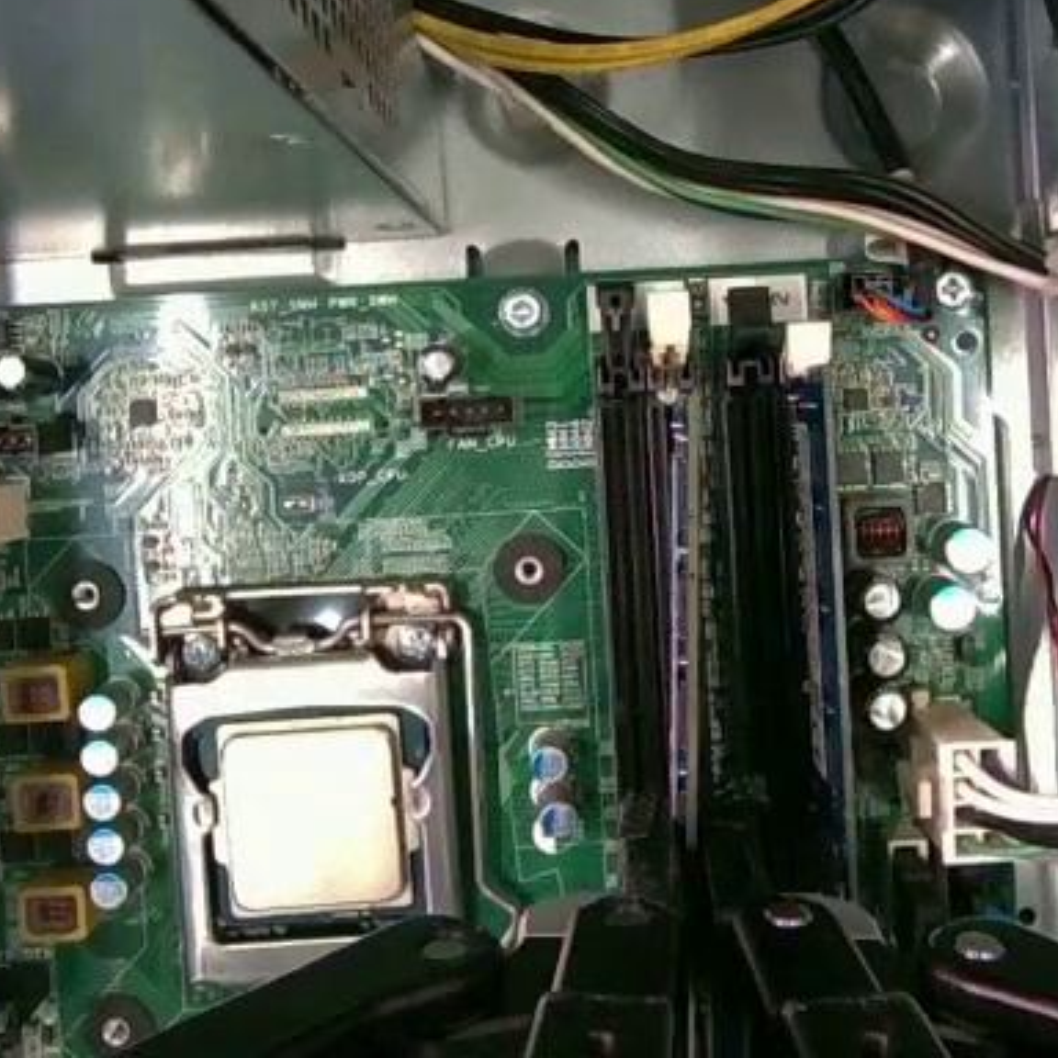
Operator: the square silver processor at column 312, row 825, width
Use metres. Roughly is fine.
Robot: 0.03m
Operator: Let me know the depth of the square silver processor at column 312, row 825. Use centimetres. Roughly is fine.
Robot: 18cm
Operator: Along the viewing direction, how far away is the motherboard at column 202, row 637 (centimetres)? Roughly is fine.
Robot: 18cm
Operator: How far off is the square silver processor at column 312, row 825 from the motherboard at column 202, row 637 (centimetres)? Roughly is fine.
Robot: 4cm
